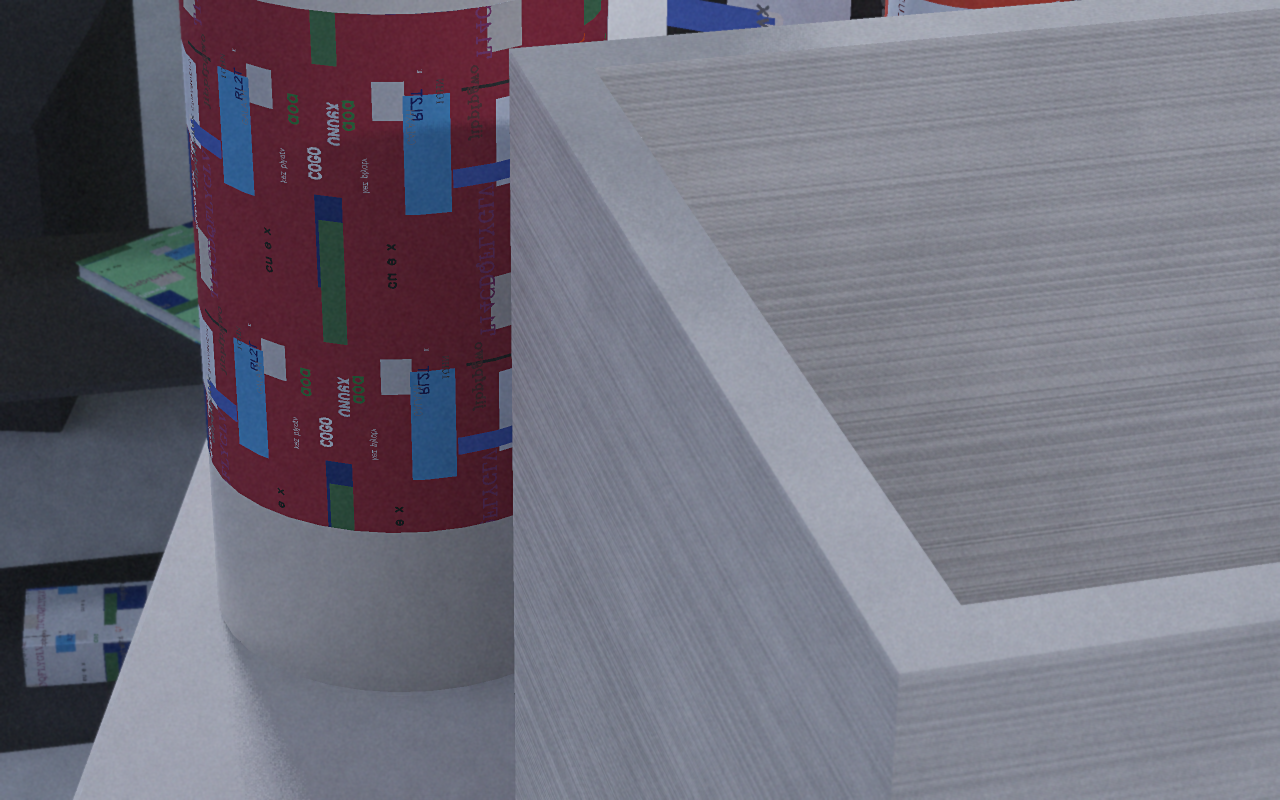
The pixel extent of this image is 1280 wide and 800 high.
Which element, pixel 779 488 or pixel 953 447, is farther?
pixel 953 447

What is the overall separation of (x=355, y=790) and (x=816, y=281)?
0.506ft

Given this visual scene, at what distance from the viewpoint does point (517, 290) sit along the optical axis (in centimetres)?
51.6

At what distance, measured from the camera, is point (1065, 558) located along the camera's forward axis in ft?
1.861

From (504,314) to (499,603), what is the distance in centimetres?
6.9

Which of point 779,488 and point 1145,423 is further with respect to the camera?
point 1145,423

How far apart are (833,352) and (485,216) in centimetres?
8.8

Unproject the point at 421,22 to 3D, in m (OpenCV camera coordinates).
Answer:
(-0.042, -0.072, 0.558)

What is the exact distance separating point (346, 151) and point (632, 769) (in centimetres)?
15.8

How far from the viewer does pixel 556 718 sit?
525 mm

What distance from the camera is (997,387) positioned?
0.544 metres

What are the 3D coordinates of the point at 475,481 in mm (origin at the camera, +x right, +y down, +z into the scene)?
(-34, 17, 609)

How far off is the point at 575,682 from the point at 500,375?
11.0 centimetres

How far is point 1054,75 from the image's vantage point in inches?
20.35

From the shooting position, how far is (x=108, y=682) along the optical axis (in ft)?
7.279

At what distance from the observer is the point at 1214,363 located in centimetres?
55.5

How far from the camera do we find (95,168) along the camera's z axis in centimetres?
267.3

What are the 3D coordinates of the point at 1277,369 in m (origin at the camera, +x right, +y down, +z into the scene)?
(0.123, -0.006, 0.560)

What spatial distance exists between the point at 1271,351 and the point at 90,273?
169.2cm

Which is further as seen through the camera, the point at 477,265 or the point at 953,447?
the point at 477,265

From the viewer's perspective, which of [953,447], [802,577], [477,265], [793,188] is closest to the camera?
[802,577]

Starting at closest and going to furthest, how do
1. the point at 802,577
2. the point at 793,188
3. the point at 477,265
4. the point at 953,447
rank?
the point at 802,577
the point at 793,188
the point at 953,447
the point at 477,265

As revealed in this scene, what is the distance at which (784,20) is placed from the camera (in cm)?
91.9
